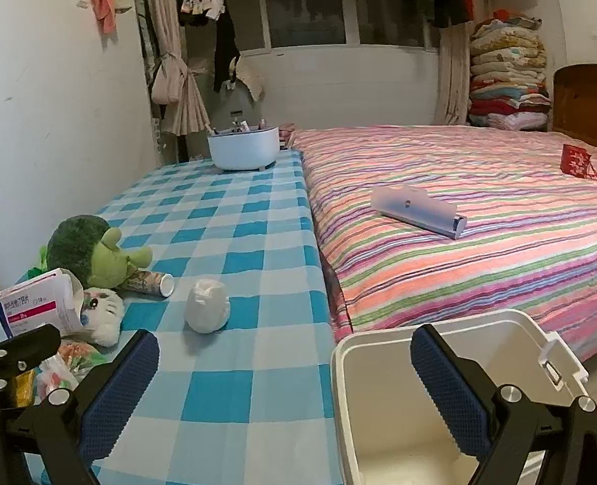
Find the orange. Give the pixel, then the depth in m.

Not found

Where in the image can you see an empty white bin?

(397, 421)

